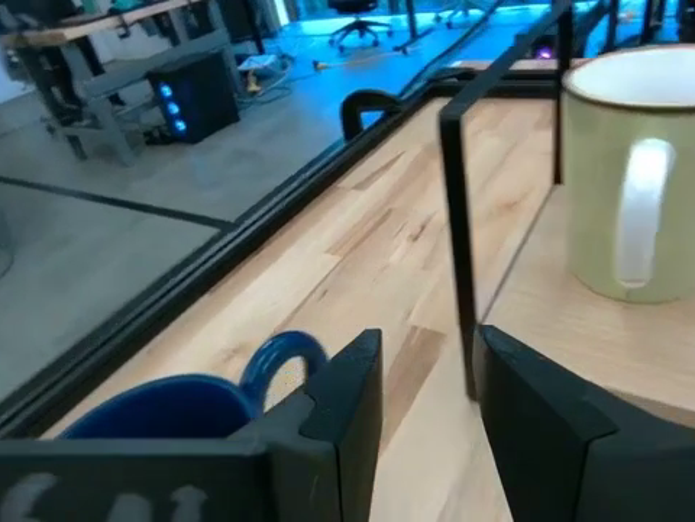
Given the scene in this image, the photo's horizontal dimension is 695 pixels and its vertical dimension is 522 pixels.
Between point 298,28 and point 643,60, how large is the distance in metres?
5.914

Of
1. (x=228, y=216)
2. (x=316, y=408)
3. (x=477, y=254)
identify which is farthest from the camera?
(x=228, y=216)

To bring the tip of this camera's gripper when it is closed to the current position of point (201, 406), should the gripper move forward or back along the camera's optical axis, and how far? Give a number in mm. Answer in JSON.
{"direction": "forward", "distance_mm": 119}

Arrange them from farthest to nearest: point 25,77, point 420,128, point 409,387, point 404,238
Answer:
point 25,77 > point 420,128 > point 404,238 > point 409,387

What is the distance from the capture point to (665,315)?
0.248 meters

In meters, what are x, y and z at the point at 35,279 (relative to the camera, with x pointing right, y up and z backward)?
(-1.471, -0.087, -2.316)

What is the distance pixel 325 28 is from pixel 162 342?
5676 millimetres

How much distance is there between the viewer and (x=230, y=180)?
9.175 ft

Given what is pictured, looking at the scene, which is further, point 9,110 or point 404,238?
point 9,110

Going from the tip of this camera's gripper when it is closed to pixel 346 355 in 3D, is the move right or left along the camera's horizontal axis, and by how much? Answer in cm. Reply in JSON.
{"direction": "left", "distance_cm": 1.8}

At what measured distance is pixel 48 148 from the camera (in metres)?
3.998

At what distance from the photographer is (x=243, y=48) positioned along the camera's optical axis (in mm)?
4793

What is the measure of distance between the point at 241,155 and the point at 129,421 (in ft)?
9.887

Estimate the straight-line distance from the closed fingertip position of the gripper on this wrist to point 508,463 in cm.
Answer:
3.3

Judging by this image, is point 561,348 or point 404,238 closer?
point 561,348

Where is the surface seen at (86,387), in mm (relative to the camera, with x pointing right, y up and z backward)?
(-194, -95, -362)

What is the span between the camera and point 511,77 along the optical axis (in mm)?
713

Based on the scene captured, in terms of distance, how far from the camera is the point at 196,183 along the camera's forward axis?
2873 mm

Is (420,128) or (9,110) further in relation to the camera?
(9,110)

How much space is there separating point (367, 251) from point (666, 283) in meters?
0.250

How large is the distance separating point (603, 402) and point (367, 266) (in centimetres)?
35.7

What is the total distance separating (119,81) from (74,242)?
1237 mm

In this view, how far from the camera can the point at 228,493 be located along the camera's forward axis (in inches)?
1.46

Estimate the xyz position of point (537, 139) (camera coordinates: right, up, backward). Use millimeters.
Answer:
(233, 148, -558)

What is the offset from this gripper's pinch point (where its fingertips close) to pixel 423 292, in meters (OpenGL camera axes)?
(0.043, -0.005, -0.268)

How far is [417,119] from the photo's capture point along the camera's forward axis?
68.1 centimetres

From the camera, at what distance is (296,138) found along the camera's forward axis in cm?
314.9
